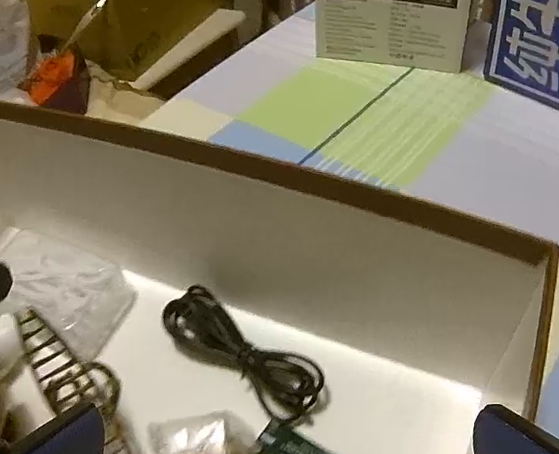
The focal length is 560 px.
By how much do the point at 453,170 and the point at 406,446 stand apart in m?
0.214

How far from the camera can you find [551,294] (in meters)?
0.181

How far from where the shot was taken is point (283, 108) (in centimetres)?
45.9

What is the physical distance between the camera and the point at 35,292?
1.024 feet

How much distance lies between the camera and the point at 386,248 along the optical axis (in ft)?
0.778

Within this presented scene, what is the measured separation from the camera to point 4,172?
0.332m

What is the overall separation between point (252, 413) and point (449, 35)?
35.7cm

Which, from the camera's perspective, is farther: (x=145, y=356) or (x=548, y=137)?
(x=548, y=137)

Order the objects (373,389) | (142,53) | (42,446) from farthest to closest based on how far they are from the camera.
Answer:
1. (142,53)
2. (373,389)
3. (42,446)

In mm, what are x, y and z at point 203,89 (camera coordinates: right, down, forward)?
(-67, -121, 483)

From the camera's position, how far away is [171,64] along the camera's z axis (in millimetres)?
1181

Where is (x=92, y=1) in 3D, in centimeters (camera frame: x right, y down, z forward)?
(-36.4, -44.3, 100.1)

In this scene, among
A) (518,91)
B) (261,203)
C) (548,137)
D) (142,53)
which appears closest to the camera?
(261,203)

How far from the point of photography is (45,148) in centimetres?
29.5

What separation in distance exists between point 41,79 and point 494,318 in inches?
37.41

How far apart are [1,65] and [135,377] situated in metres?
0.893

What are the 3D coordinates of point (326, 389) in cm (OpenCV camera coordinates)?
(2.5, 8.5, 28.8)

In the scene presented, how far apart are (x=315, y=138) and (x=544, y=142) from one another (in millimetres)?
186

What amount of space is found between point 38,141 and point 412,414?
24.9cm

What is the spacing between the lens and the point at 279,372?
280 millimetres

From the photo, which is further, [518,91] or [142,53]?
[142,53]

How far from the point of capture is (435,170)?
401 millimetres

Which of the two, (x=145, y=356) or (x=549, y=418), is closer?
(x=549, y=418)
